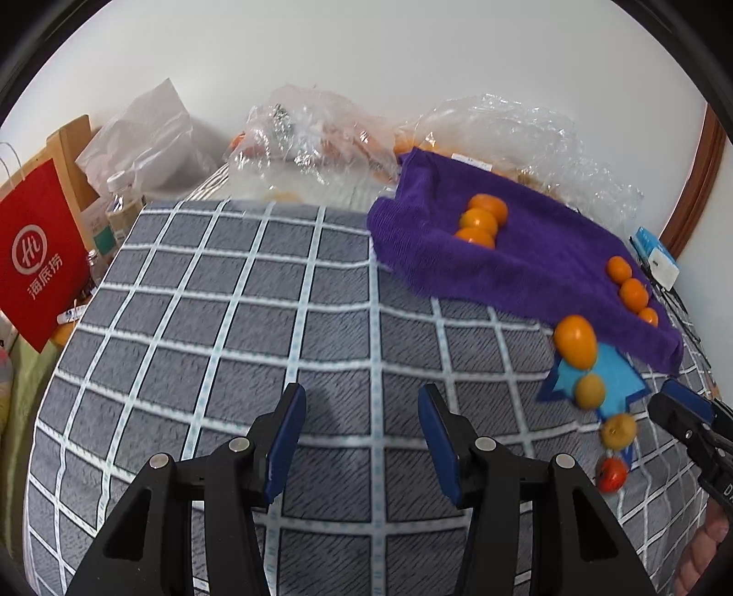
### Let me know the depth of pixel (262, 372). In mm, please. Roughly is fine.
133

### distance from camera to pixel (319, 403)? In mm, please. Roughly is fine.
127

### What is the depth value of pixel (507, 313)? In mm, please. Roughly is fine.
183

